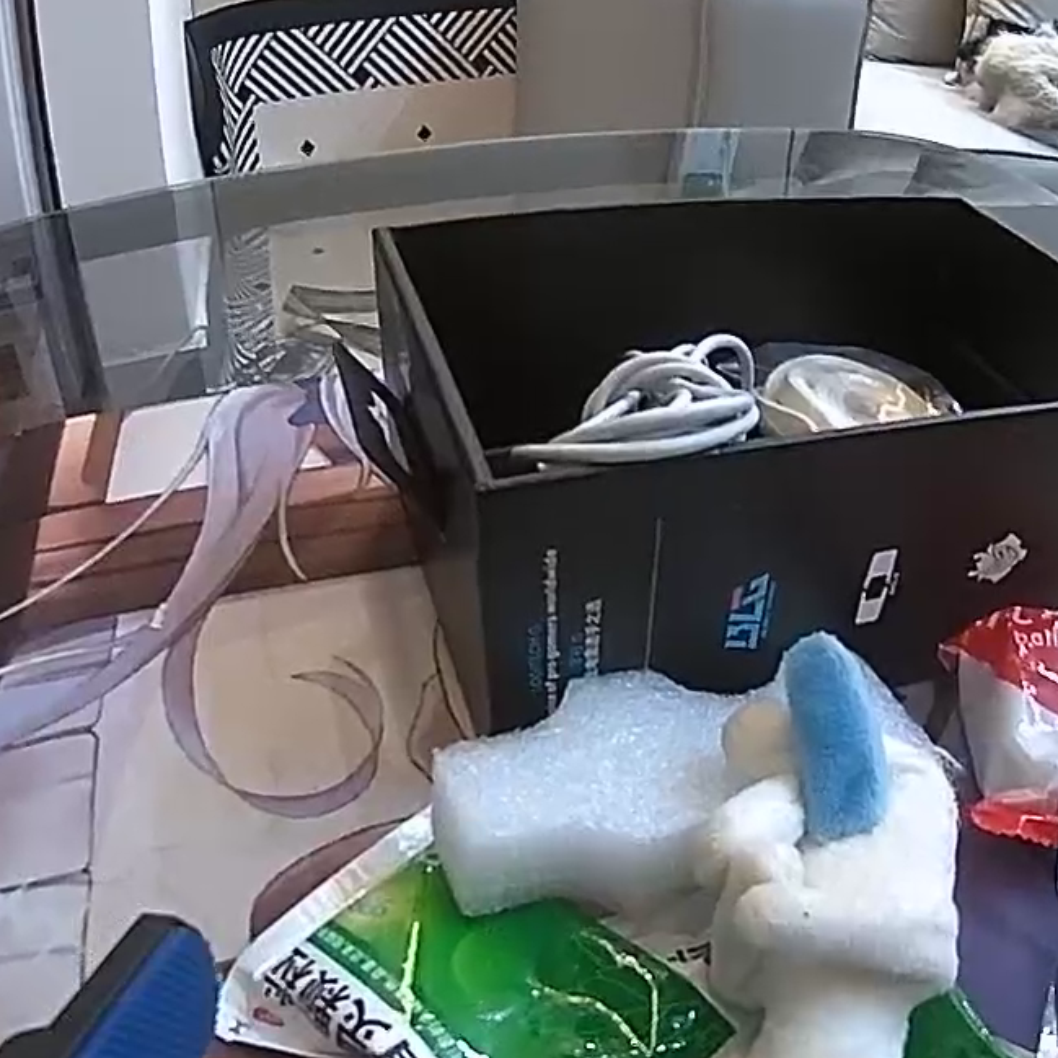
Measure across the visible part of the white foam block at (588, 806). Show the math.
Physical size ≈ 4.1 cm
Edge pixels: (586, 906), (591, 678)
Size in the image = sqrt((591 - 586)^2 + (906 - 678)^2) = 228 px
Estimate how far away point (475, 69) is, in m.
1.415
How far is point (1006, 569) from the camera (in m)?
0.209
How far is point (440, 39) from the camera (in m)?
1.361
